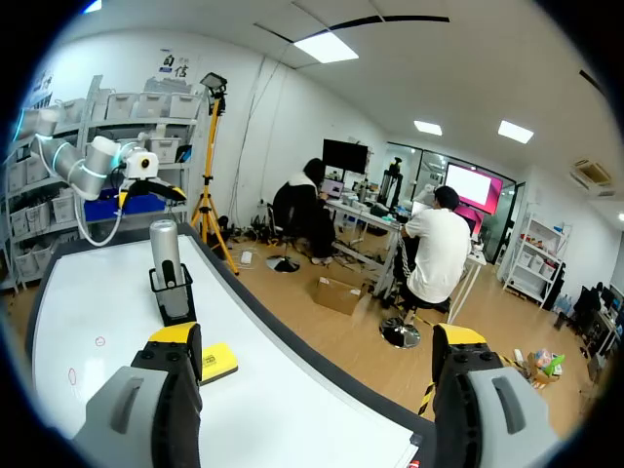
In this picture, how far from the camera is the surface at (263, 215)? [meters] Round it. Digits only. 3.2
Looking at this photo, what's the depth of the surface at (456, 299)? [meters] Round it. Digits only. 1.8
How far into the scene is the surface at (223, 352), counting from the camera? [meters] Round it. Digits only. 0.3
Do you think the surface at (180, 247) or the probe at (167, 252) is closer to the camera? probe at (167, 252)
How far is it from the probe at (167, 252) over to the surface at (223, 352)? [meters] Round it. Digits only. 0.2
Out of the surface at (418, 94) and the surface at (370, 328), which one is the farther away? surface at (418, 94)
